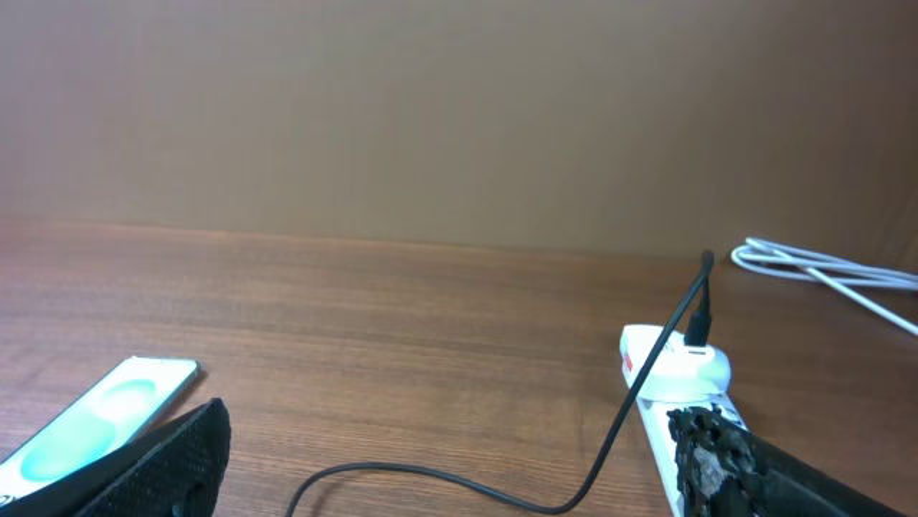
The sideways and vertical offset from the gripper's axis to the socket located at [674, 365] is 154 mm to the right and 134 mm down.
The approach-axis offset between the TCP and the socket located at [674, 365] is 195 mm.
